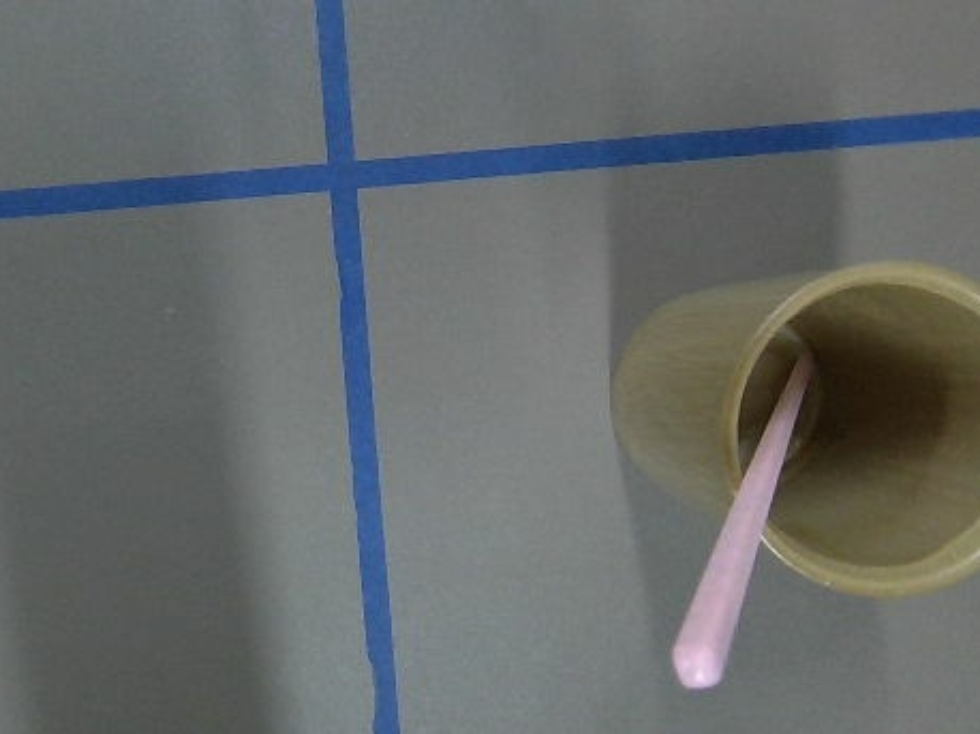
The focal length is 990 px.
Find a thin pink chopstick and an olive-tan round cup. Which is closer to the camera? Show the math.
Thin pink chopstick: pixel (717, 602), depth ≈ 18.0 cm
Olive-tan round cup: pixel (927, 431), depth ≈ 28.7 cm
Comparison: 18.0 < 28.7
Closer to the camera: thin pink chopstick
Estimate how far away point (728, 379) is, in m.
0.245
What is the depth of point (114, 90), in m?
0.363
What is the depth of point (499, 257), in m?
0.366
